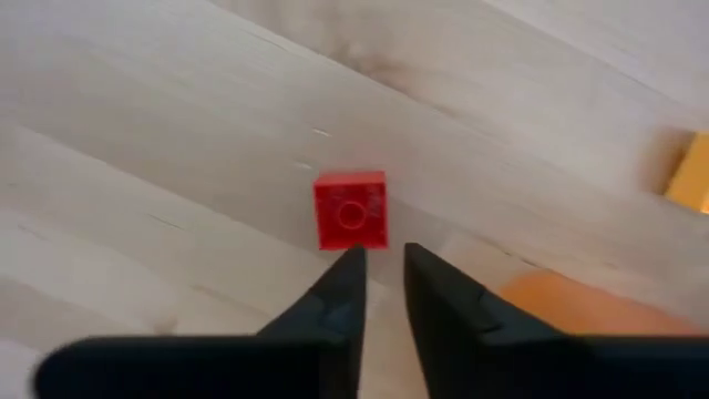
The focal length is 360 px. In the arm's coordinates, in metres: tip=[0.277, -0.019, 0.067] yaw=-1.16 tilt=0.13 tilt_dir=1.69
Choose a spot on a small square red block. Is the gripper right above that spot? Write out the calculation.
Small square red block: at (350, 193)
Where the gripper would land: (396, 190)
Gap right in the image ≈ -0.020 m
Gap up in the image ≈ 0.005 m
Image right, in the arm's axes = (cos(yaw), sin(yaw)) = (cos(-1.16), sin(-1.16)) = (0.399, -0.917)
Image up, in the arm's axes = (-sin(yaw), cos(yaw)) = (0.917, 0.399)
Move = gap right * image right + gap up * image up = -0.020 * (0.399, -0.917) + 0.005 * (0.917, 0.399) = (-0.003, 0.020) m
Target = tip + move = (0.277, -0.019) + (-0.003, 0.020) = (0.274, 0.001) m
Length of the move = sqrt((-0.003)^2 + 0.020^2) = 0.02022 m
Lined up (within 0.02 m)? 0.02022 >= 0.02, so no
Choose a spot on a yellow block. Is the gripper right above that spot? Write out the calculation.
Yellow block: at (688, 192)
Where the gripper would land: (396, 190)
Gap right in the image ≈ 0.124 m
Gap up in the image ≈ 0.007 m
Image right, in the arm's axes = (cos(yaw), sin(yaw)) = (cos(-1.16), sin(-1.16)) = (0.399, -0.917)
Image up, in the arm's axes = (-sin(yaw), cos(yaw)) = (0.917, 0.399)
Move = gap right * image right + gap up * image up = 0.124 * (0.399, -0.917) + 0.007 * (0.917, 0.399) = (0.056, -0.111) m
Target = tip + move = (0.277, -0.019) + (0.056, -0.111) = (0.333, -0.130) m
Length of the move = sqrt(0.056^2 + (-0.111)^2) = 0.124 m
Lined up (within 0.02 m)? 0.124 >= 0.02, so no
